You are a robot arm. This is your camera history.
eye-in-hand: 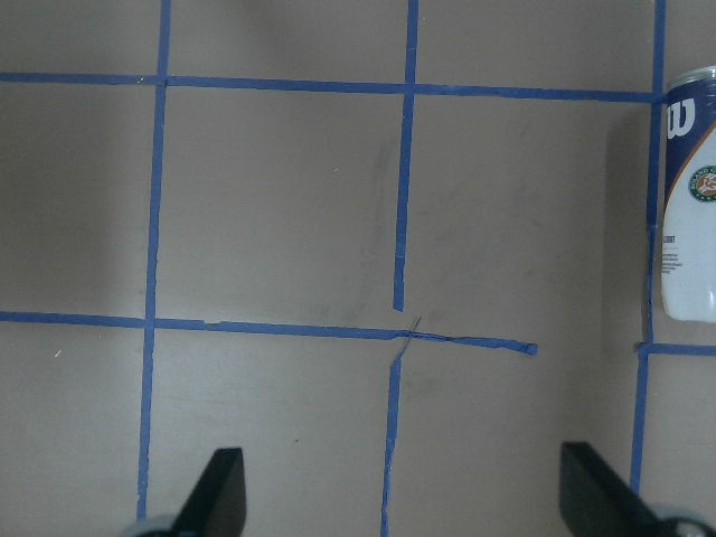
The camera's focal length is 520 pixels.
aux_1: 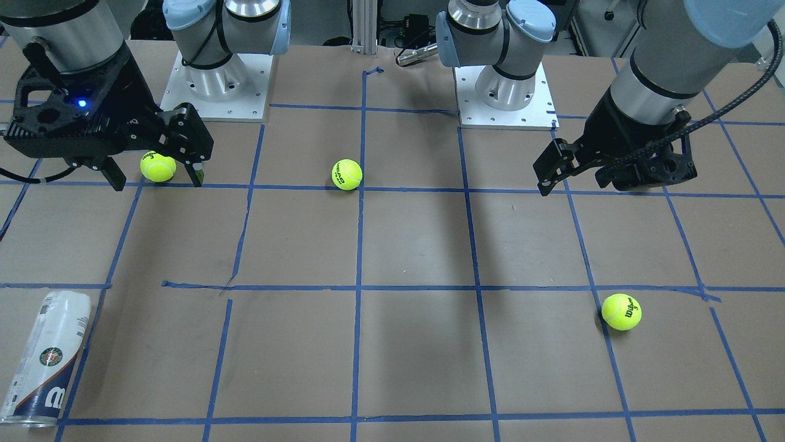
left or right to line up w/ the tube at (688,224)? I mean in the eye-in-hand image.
Right
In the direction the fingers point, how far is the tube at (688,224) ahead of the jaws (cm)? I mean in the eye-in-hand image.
29.1 centimetres
